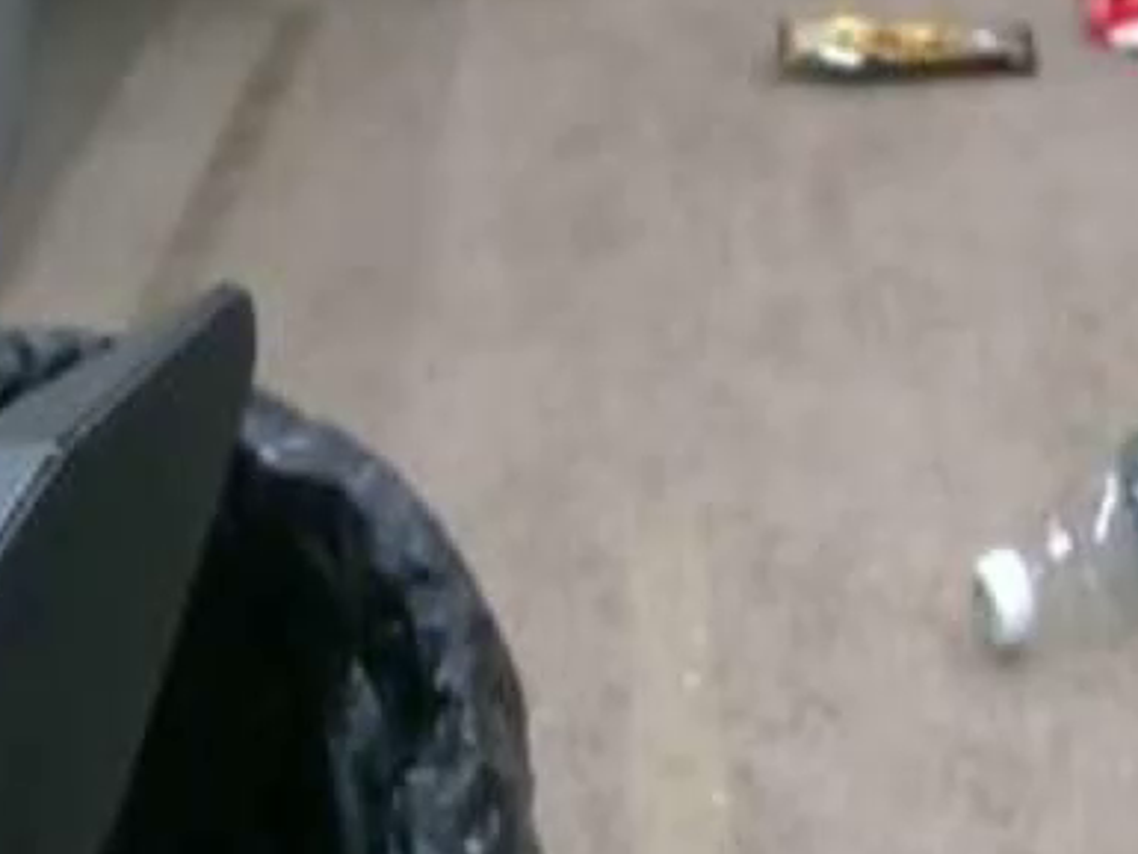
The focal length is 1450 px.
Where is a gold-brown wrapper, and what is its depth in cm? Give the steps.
Location: (846, 48)
Opposite edges: (778, 45), (1033, 45)
Apparent size = 1033 - 778 = 255 px
Actual size ≈ 20.1 cm
Depth = focal length × actual size / apparent size = 1450 × 20.1 / 255 = 114.3 cm
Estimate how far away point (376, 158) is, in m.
1.13
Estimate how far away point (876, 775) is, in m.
0.62
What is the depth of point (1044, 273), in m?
0.91
